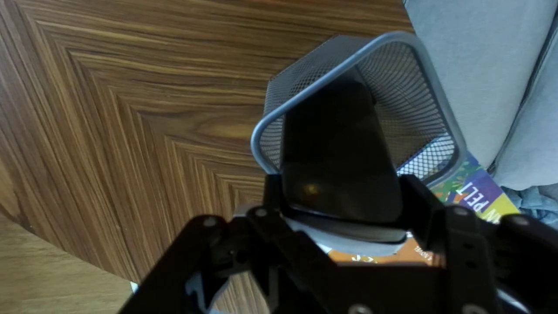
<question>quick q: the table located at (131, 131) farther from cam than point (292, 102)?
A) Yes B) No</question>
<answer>A)</answer>
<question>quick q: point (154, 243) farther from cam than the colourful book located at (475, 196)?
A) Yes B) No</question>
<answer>A)</answer>
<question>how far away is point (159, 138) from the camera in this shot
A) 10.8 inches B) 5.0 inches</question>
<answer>A)</answer>
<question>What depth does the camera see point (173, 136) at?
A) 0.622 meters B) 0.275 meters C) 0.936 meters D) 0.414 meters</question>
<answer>B)</answer>
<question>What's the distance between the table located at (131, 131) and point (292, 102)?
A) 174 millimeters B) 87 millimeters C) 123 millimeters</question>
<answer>A)</answer>
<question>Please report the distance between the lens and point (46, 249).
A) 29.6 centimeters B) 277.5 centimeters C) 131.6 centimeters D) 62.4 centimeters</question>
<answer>C)</answer>
